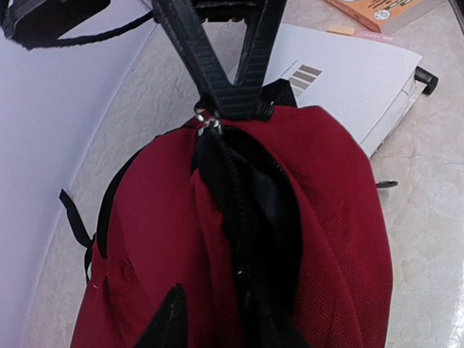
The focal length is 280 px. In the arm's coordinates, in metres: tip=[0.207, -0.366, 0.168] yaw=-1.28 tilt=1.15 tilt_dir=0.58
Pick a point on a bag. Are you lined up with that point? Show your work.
Bag: at (240, 237)
Going straight down, the gripper lands at: (318, 306)
Gap right in the picture ≈ 0.018 m, after correcting for the viewing angle (in raw pixels, the point is left of the landing spot)
Gap up in the picture ≈ 0.018 m
Picture right, in the arm's axes = (cos(yaw), sin(yaw)) = (cos(-1.28), sin(-1.28)) = (0.287, -0.958)
Picture up, in the arm's axes = (-sin(yaw), cos(yaw)) = (0.958, 0.287)
Move = gap right × picture right + gap up × picture up = 0.018 × (0.287, -0.958) + 0.018 × (0.958, 0.287) = (0.022, -0.012) m
Goal = tip + move = (0.207, -0.366) + (0.022, -0.012) = (0.229, -0.378) m
Length of the move = √(0.022² + (-0.012)²) = 0.025 m
Lined up (within 0.02 m)? 0.025 ≥ 0.02, so no
